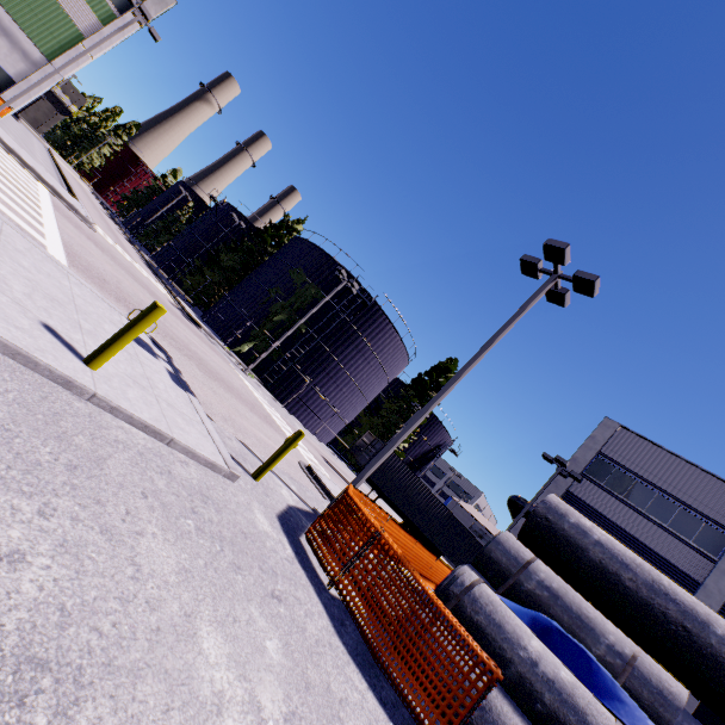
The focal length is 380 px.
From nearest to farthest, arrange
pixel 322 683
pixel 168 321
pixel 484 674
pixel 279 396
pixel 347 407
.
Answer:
pixel 322 683 < pixel 484 674 < pixel 168 321 < pixel 279 396 < pixel 347 407

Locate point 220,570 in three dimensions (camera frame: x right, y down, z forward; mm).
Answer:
(-1502, 2185, 4019)

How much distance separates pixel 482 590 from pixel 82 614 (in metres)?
6.54

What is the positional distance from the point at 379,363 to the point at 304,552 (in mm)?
29851

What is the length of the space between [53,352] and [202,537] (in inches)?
109

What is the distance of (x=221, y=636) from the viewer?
323 centimetres

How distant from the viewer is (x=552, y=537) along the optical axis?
6.28m

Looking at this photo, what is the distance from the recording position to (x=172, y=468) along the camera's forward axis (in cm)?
503

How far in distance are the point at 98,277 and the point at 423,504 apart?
23267mm

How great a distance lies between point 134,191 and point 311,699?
3329 inches

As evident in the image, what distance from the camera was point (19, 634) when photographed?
1972 mm

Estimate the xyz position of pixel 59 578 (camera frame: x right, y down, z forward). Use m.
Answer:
(-1.91, 1.36, 2.41)

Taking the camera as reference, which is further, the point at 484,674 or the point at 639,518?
the point at 639,518

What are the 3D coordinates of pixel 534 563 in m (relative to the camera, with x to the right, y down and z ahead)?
(5.50, 6.41, 12.22)

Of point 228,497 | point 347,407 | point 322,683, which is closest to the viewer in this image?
point 322,683

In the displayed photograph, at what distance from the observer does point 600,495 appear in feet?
75.5

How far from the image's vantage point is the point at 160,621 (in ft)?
9.21

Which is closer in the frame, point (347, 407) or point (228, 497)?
point (228, 497)

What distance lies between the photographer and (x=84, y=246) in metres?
14.1

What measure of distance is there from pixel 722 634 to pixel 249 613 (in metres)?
5.99

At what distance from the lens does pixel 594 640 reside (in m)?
10.4

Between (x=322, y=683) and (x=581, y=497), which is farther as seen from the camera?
(x=581, y=497)

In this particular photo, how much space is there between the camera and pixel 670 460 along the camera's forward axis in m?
22.7
